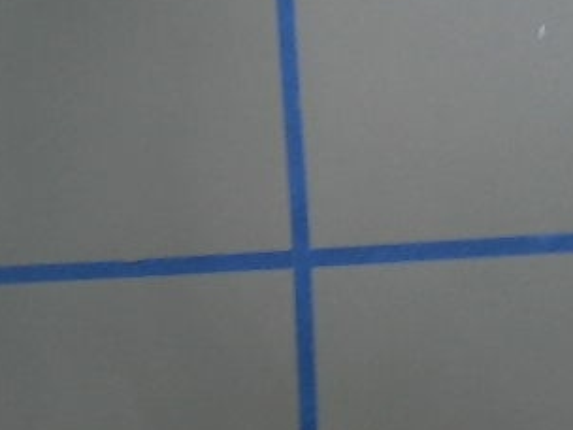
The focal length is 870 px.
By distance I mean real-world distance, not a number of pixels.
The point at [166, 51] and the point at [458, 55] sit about 15.9 centimeters from each other.
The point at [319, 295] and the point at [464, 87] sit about 13.3 centimeters from each other.
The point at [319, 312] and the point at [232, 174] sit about 8.8 centimeters from each other.
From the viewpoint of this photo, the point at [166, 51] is 48.3 centimeters away.
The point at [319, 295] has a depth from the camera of 46.3 centimeters.
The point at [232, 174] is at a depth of 47.4 centimeters.
